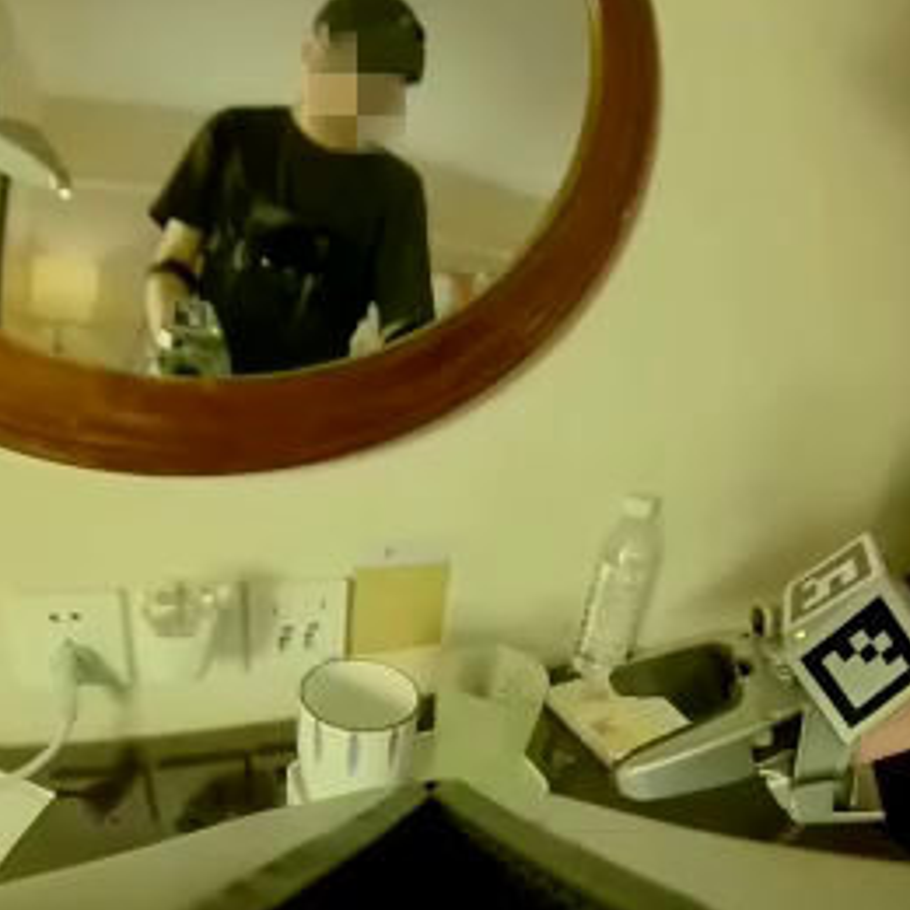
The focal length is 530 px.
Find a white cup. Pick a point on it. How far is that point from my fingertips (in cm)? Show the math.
Where the fingertips would meet: at (459, 759), depth ≈ 11.0 cm
White cup: at (358, 708), depth ≈ 34.4 cm
Ahead = object depth - fingertip depth = 34.4 - 11.0 = 23.4 cm
Right of the fingertips ≈ -5.1 cm
Down from the fingertips ≈ 7.7 cm
Total distance = sqrt(ahead^2 + right^2 + down^2) = sqrt(23.4^2 + (-5.1)^2 + 7.7^2) = 25.2 cm
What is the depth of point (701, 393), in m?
0.610
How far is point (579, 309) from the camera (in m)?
0.495
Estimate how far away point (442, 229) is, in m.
0.403
